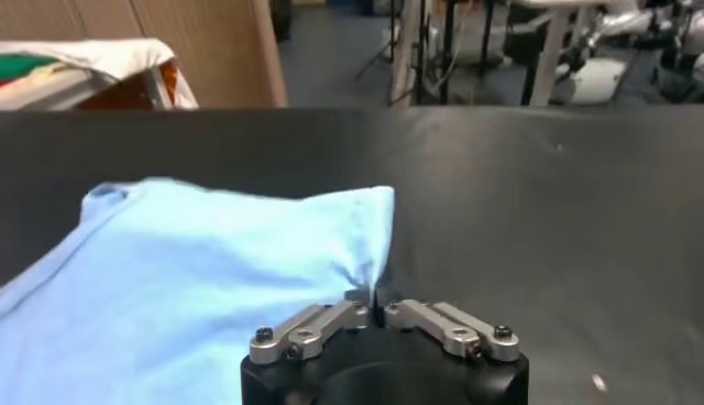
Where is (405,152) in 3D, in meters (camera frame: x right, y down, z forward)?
(0.058, -0.063, 0.410)

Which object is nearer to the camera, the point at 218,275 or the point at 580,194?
the point at 218,275

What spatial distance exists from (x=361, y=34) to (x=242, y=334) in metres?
4.843

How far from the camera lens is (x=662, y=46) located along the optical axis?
1.038 m

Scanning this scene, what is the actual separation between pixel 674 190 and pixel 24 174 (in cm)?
69.6

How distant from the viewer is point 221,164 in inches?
16.43

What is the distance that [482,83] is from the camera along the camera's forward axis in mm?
2874

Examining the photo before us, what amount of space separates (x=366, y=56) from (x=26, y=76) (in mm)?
3353

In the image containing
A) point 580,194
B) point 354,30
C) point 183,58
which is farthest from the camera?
point 354,30

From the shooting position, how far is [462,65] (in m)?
3.241

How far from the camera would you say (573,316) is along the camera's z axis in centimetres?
23.0

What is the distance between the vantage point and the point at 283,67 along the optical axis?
3.643 meters

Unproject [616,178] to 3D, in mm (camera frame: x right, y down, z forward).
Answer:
(254, -29, 347)

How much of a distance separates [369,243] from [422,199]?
0.104m

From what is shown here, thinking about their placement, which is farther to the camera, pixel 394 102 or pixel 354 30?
pixel 354 30

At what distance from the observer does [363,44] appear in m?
4.126

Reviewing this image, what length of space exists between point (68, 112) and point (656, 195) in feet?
2.632

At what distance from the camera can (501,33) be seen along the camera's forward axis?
3561 mm

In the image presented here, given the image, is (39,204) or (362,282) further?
(39,204)

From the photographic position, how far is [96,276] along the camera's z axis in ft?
0.779

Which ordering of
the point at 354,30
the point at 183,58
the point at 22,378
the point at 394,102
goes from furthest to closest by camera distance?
the point at 354,30, the point at 394,102, the point at 183,58, the point at 22,378

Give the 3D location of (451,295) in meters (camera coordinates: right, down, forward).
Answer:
(0.067, 0.060, 0.249)

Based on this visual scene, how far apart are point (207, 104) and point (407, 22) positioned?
4.142 feet
